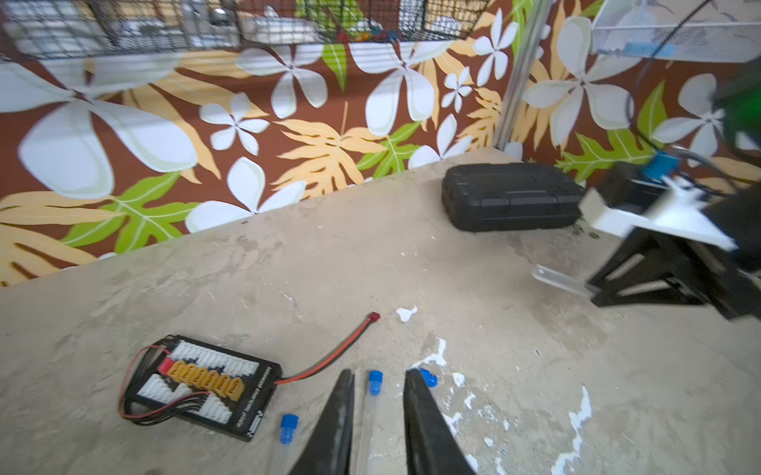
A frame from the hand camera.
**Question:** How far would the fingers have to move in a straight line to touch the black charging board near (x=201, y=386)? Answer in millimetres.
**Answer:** About 275 mm.

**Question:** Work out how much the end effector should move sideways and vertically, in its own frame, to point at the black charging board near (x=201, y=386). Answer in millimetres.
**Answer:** Left by 183 mm and down by 168 mm.

